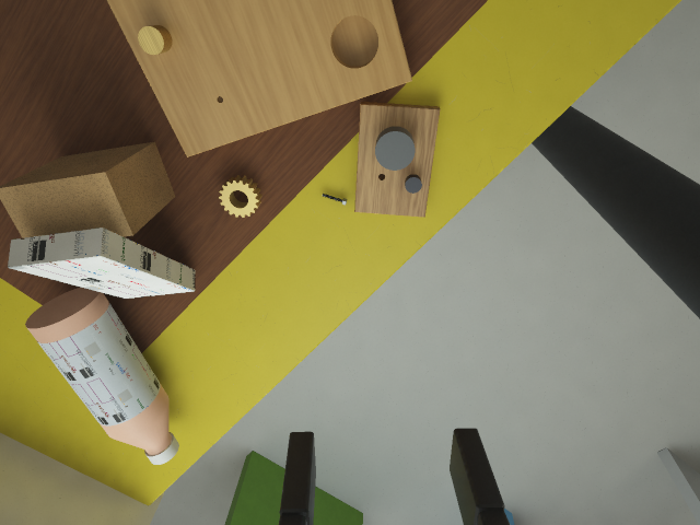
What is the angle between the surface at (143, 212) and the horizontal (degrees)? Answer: 90
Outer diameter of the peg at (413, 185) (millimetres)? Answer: 12
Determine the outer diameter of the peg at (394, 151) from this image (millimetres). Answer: 27
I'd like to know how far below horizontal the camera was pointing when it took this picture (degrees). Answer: 60
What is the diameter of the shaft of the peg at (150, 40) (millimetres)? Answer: 16
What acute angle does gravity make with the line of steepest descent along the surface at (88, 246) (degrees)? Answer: 46
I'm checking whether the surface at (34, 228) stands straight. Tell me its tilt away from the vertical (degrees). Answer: 90
